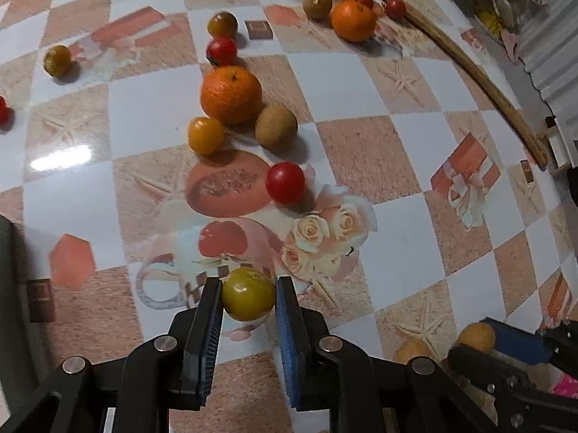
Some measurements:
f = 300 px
Q: Hey, how wide's the red tomato at x=285, y=181? Tell me briefly.
A: Around 0.022 meters across.
Q: Is the orange at x=231, y=93's width bigger than 0.059 meters? True or false?
A: false
Q: Does the kiwi at x=277, y=124 fit in 0.044 meters of space side to side? True or false?
A: true
